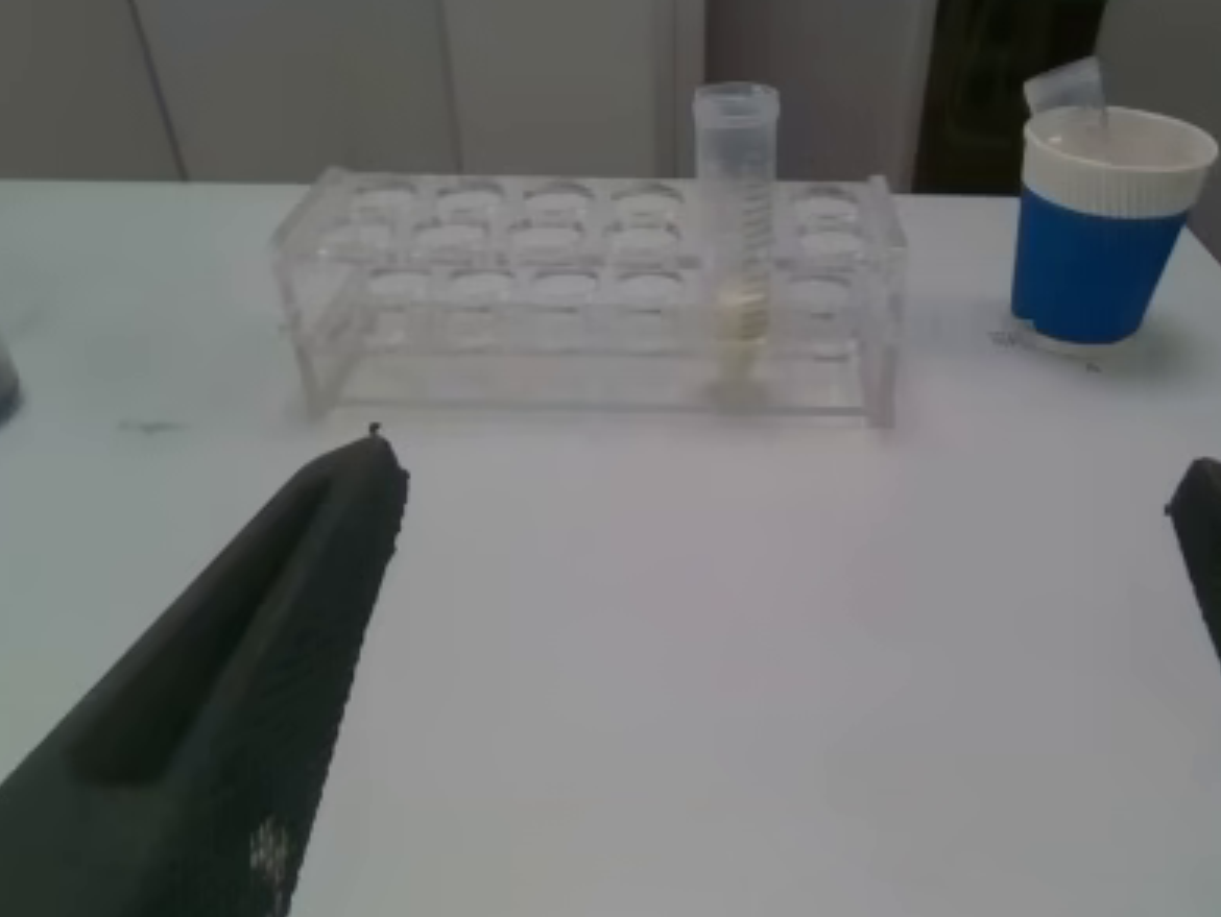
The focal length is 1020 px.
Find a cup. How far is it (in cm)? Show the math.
Pixel: (1119, 161)
Opposite edges: (1104, 345), (1123, 111)
Size in the image = sqrt((1123 - 1104)^2 + (345 - 111)^2) = 235 px
True size: about 10.0 cm
Distance from the camera = focal length * true size / size in the image = 1020 * 10.0 / 235 = 43.4 cm
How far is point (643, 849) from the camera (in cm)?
26.4
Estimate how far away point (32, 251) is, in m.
0.53
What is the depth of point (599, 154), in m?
1.16
